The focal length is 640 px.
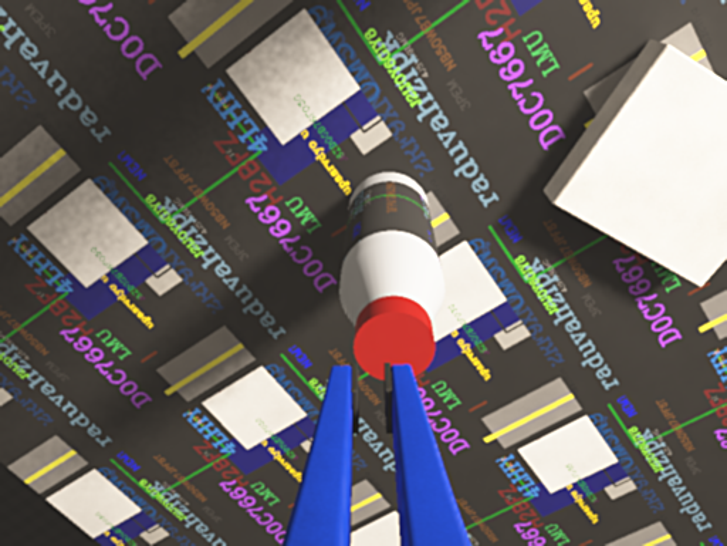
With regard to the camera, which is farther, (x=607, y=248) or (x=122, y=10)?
(x=607, y=248)

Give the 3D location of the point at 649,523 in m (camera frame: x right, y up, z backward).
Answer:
(0.208, -0.182, -0.467)

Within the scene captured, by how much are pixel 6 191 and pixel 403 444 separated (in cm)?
31.2

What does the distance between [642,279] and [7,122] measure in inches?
14.53

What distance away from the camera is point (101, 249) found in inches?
14.95

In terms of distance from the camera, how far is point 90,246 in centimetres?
37.9

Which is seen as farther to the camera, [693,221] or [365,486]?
[365,486]

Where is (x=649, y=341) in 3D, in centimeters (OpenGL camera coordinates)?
(17.8, -4.3, -40.0)

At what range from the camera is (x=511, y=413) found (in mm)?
426

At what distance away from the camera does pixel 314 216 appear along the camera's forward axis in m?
0.37

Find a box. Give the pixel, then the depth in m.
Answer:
(656, 165), 0.328 m

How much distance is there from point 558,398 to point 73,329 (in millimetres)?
314

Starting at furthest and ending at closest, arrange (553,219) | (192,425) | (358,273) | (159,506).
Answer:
(159,506) → (192,425) → (553,219) → (358,273)

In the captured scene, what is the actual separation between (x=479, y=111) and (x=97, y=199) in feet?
0.72

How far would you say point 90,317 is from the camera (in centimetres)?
40.0

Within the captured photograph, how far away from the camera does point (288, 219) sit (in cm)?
36.9

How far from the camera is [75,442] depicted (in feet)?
1.46

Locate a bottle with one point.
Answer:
(391, 275)

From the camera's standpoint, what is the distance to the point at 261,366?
16.28 inches
